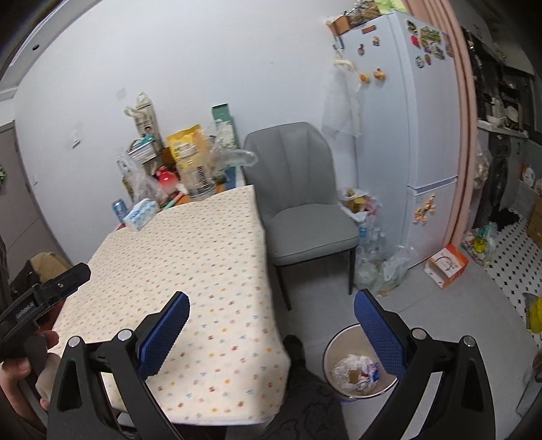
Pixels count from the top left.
Give me the range from the camera to the spot at pixel (220,405). Measure in inches.
7.6 in
What is the depth value of the spot at pixel (383,300)? Measure in inches.
40.1 in
The spot at pixel (206,139) vs the spot at pixel (429,231), which is nearer the lens?
The spot at pixel (206,139)
Distance of the spot at pixel (224,236) from camera < 10 in? (Y/N)
N
